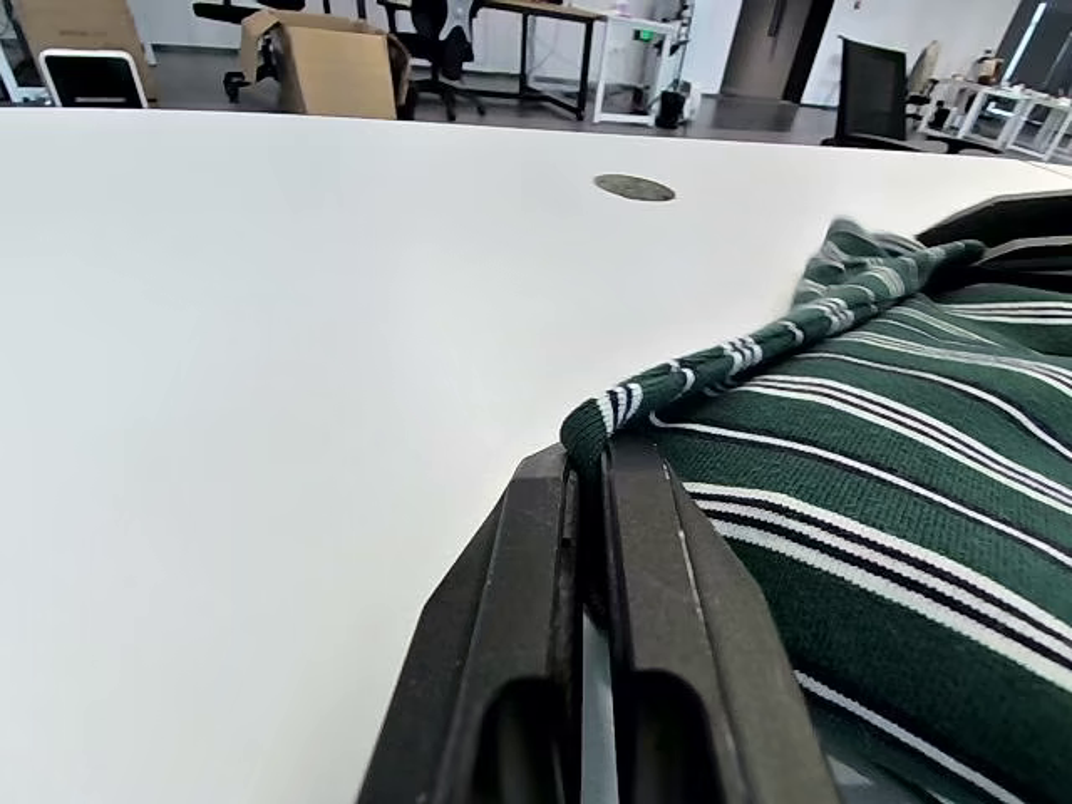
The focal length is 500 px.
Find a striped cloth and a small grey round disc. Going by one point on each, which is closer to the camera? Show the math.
Striped cloth: pixel (873, 444), depth ≈ 8.6 cm
Small grey round disc: pixel (633, 188), depth ≈ 38.5 cm
Compare the depths: 8.6 < 38.5
Closer: striped cloth
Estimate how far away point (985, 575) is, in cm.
8.4
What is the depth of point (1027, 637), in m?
0.08
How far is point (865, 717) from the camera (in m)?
0.07
